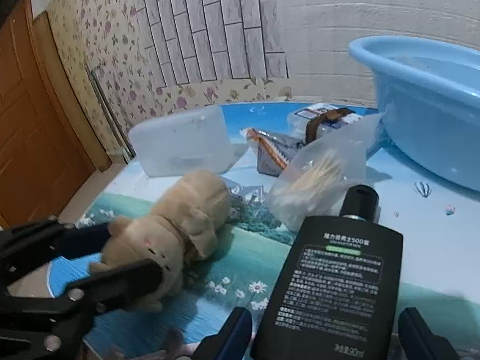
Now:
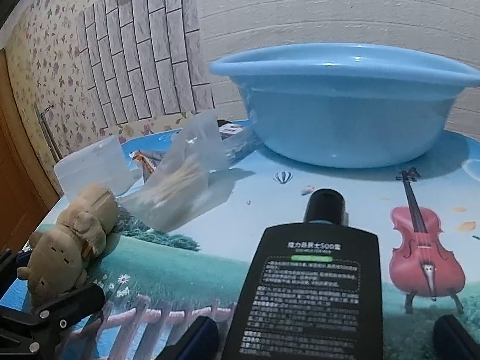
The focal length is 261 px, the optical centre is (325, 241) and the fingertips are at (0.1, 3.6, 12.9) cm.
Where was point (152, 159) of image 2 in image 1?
[274, 143]
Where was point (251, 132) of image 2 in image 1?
[382, 130]
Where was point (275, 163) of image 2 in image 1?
[408, 169]
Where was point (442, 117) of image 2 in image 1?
out of view
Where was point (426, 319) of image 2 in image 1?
out of view
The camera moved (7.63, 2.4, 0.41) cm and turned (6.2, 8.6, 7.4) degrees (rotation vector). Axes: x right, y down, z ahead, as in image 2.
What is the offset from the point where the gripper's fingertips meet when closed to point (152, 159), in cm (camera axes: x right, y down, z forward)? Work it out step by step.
Match in image 1: (274, 143)
Lens distortion: too large to triangulate
Depth ≈ 18.7 cm
Right of the camera ≈ -15.5 cm
Down from the camera ≈ -7.3 cm
Offset = (right, down, depth) - fingertips = (-15.5, -7.3, 18.7) - (0.1, 3.6, 12.9) = (-15.6, -10.9, 5.8) cm
If I closed now, would that point be between the fingertips? no
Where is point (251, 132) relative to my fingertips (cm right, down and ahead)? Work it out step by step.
Match in image 1: (382, 130)
Lens distortion: too large to triangulate
Depth ≈ 22.9 cm
Right of the camera ≈ -7.1 cm
Down from the camera ≈ -10.5 cm
Offset = (right, down, depth) - fingertips = (-7.1, -10.5, 22.9) - (0.1, 3.6, 12.9) = (-7.2, -14.1, 10.0) cm
If I closed now, would that point be between the fingertips? no
